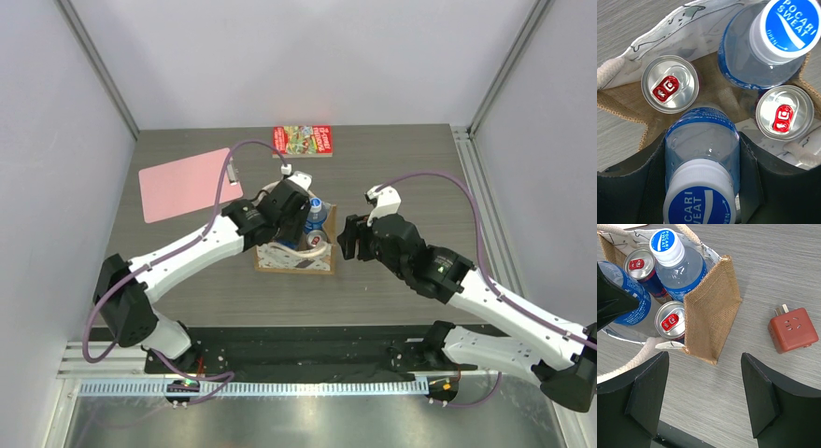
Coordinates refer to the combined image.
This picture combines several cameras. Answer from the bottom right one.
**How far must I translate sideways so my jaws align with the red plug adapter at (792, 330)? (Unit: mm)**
131 millimeters to the right

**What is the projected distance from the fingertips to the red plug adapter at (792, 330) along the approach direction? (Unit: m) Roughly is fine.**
~0.10 meters

